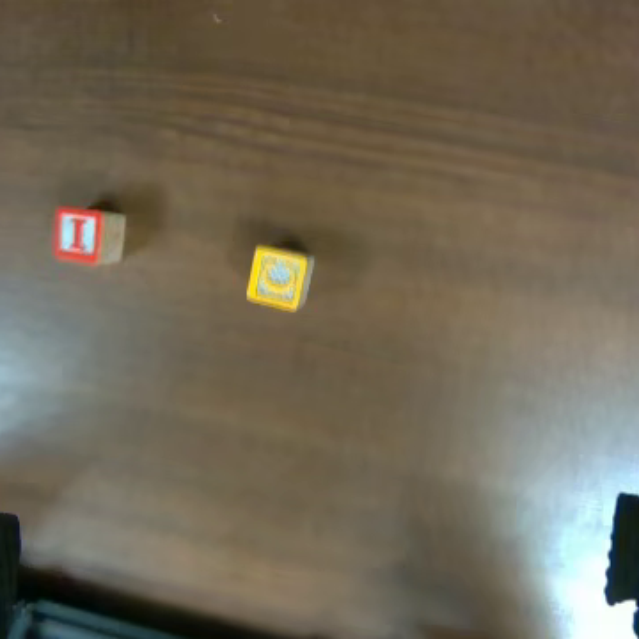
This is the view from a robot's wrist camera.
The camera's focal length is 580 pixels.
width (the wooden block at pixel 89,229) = 4.0 centimeters
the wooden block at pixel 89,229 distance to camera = 34.3 centimeters
